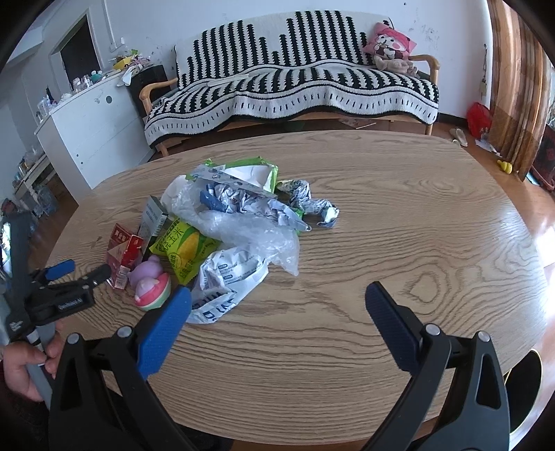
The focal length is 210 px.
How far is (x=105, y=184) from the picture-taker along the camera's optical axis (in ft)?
1.69

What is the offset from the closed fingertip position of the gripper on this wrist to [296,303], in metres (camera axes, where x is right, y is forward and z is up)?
(0.018, 0.083, -0.043)

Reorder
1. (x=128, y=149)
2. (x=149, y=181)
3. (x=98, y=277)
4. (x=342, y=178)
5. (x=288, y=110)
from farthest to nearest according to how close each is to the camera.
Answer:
(x=128, y=149)
(x=288, y=110)
(x=149, y=181)
(x=342, y=178)
(x=98, y=277)

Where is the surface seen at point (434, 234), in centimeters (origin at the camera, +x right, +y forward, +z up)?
(21.3, 23.3, -1.0)

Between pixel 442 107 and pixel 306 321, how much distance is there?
2224 mm

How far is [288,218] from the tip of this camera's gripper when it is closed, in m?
0.10

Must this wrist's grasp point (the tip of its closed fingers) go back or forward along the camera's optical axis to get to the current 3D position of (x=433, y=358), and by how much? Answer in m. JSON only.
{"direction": "back", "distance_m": 0.082}

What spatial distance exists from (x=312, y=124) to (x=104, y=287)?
155.4 centimetres

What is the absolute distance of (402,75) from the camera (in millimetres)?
745

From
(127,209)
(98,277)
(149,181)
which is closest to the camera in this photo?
(98,277)

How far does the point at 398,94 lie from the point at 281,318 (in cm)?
106.1

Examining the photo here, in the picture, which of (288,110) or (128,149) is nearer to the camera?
(288,110)

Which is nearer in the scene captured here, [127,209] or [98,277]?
[98,277]

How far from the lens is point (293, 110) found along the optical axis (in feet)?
2.90

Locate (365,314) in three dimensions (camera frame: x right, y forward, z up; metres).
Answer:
(0.088, 0.191, -0.088)

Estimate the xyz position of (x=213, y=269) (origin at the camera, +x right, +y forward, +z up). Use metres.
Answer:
(-0.062, 0.196, -0.040)

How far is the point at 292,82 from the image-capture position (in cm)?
81.8

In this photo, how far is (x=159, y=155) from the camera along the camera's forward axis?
5.331 feet

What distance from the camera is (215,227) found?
0.21m

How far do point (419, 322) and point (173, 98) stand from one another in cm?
139.4

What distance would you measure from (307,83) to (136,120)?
4.773 feet

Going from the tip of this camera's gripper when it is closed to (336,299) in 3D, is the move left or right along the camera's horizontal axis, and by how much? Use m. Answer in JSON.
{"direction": "right", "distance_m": 0.060}

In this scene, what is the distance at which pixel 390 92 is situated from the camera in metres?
0.74

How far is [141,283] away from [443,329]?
34.2 cm

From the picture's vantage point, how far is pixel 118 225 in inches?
10.18

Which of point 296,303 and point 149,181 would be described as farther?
point 149,181

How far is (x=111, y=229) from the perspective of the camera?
0.35 metres
